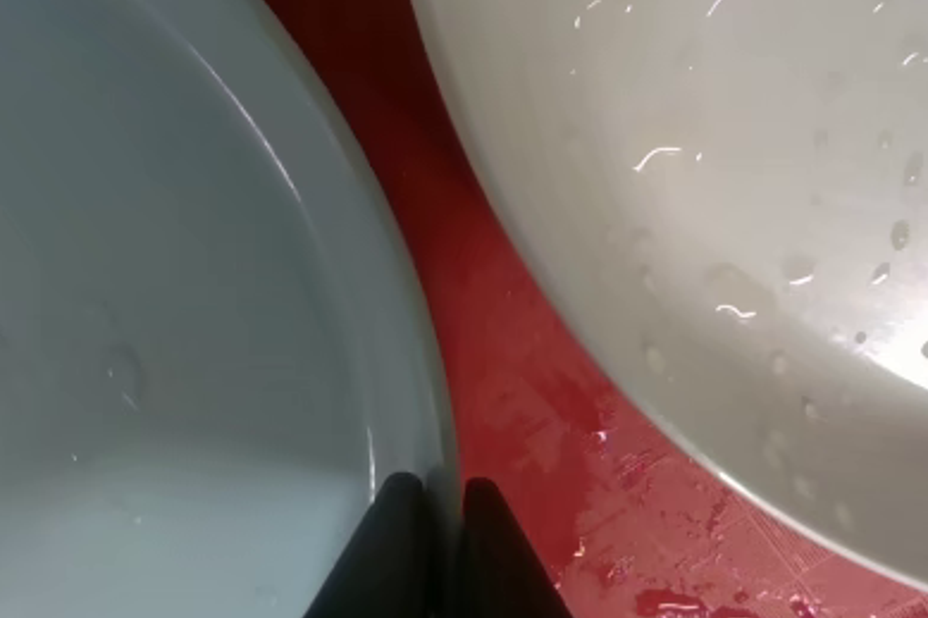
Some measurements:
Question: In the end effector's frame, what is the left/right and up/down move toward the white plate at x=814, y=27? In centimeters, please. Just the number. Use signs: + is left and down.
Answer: [-4.3, -5.6]

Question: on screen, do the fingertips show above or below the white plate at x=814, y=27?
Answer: below

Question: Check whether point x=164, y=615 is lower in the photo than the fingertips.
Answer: yes

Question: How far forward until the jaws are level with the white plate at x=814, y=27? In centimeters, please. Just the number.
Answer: 1.7

